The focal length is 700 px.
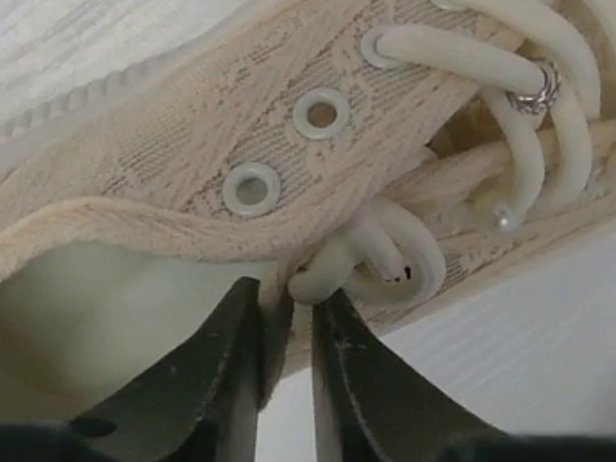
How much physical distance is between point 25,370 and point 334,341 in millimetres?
93

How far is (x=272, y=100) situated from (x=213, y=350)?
3.8cm

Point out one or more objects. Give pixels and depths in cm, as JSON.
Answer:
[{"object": "beige shoe", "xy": [447, 99], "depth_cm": 10.6}]

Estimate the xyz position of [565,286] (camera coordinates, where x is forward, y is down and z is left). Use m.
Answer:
(0.206, 0.016, -0.075)

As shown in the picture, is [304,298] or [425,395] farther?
[304,298]

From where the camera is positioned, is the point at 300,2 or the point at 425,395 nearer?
the point at 425,395

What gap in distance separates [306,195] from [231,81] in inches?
0.85

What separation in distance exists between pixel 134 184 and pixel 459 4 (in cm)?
5.7

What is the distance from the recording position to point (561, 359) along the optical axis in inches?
8.49

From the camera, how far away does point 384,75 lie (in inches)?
4.18

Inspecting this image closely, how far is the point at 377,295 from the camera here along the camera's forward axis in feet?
0.43

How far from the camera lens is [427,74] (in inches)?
4.17

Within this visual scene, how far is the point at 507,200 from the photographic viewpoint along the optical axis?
0.406ft

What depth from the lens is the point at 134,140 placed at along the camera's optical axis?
0.355 feet

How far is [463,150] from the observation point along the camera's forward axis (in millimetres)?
125

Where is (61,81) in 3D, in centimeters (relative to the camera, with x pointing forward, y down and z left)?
(17.4, -3.8, 6.2)

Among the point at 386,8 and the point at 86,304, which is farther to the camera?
the point at 86,304

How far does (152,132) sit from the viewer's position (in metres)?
0.11
